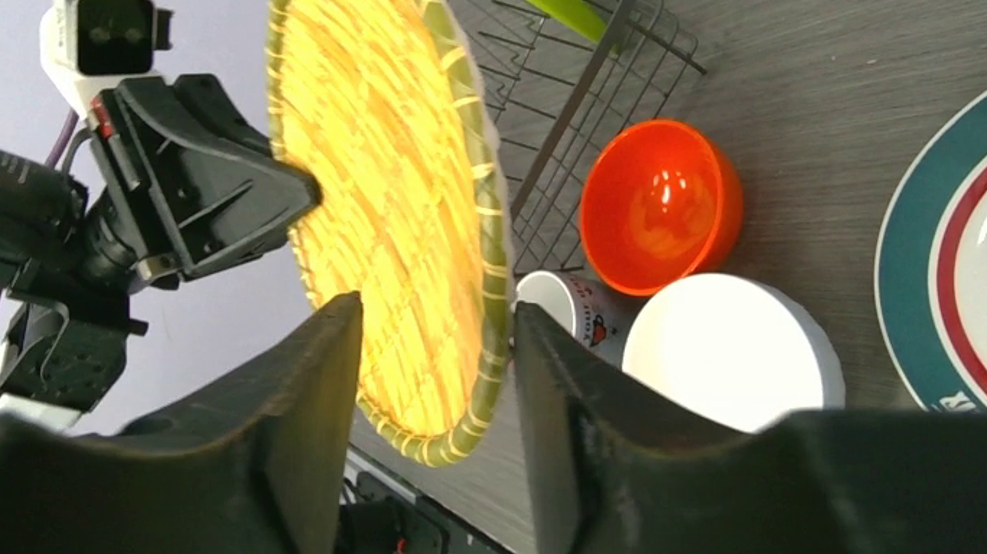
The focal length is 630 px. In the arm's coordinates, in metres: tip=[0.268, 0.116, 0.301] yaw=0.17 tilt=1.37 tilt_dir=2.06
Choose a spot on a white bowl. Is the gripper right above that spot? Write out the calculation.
White bowl: pixel (729, 349)
Where the gripper would land: (913, 370)
Gap right in the picture ≈ -0.076 m
Gap up in the picture ≈ 0.016 m
Picture right, in the arm's axes = (cos(yaw), sin(yaw)) = (cos(0.17), sin(0.17)) = (0.986, 0.169)
Picture up, in the arm's axes = (-sin(yaw), cos(yaw)) = (-0.169, 0.986)
Move = gap right × picture right + gap up × picture up = -0.076 × (0.986, 0.169) + 0.016 × (-0.169, 0.986) = (-0.078, 0.003) m
Goal = tip + move = (0.268, 0.116) + (-0.078, 0.003) = (0.190, 0.119) m
Distance to move = √((-0.078)² + 0.003²) = 0.078 m
Lined up (within 0.02 m)? 0.078 ≥ 0.02, so no
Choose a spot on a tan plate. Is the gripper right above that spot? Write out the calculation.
Tan plate: pixel (381, 124)
Where the gripper would land: (913, 370)
Gap right in the picture ≈ -0.045 m
Gap up in the picture ≈ 0.070 m
Picture right, in the arm's axes = (cos(yaw), sin(yaw)) = (cos(0.17), sin(0.17)) = (0.986, 0.169)
Picture up, in the arm's axes = (-sin(yaw), cos(yaw)) = (-0.169, 0.986)
Move = gap right × picture right + gap up × picture up = -0.045 × (0.986, 0.169) + 0.070 × (-0.169, 0.986) = (-0.056, 0.061) m
Goal = tip + move = (0.268, 0.116) + (-0.056, 0.061) = (0.212, 0.177) m
Distance to move = √((-0.056)² + 0.061²) = 0.083 m
Lined up (within 0.02 m)? 0.083 ≥ 0.02, so no
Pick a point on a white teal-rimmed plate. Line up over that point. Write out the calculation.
White teal-rimmed plate: pixel (967, 230)
Where the gripper would land: (913, 370)
Gap right in the picture ≈ 0.029 m
Gap up in the picture ≈ 0.062 m
Picture right, in the arm's axes = (cos(yaw), sin(yaw)) = (cos(0.17), sin(0.17)) = (0.986, 0.169)
Picture up, in the arm's axes = (-sin(yaw), cos(yaw)) = (-0.169, 0.986)
Move = gap right × picture right + gap up × picture up = 0.029 × (0.986, 0.169) + 0.062 × (-0.169, 0.986) = (0.018, 0.066) m
Goal = tip + move = (0.268, 0.116) + (0.018, 0.066) = (0.286, 0.182) m
Distance to move = √(0.018² + 0.066²) = 0.068 m
Lined up before moving (within 0.02 m)? 0.068 ≥ 0.02, so no
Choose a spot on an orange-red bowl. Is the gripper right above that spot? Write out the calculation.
Orange-red bowl: pixel (661, 208)
Where the gripper would land: (913, 370)
Gap right in the picture ≈ -0.126 m
Gap up in the picture ≈ 0.118 m
Picture right, in the arm's axes = (cos(yaw), sin(yaw)) = (cos(0.17), sin(0.17)) = (0.986, 0.169)
Picture up, in the arm's axes = (-sin(yaw), cos(yaw)) = (-0.169, 0.986)
Move = gap right × picture right + gap up × picture up = -0.126 × (0.986, 0.169) + 0.118 × (-0.169, 0.986) = (-0.144, 0.095) m
Goal = tip + move = (0.268, 0.116) + (-0.144, 0.095) = (0.124, 0.211) m
Distance to move = √((-0.144)² + 0.095²) = 0.173 m
Lined up (within 0.02 m)? 0.173 ≥ 0.02, so no
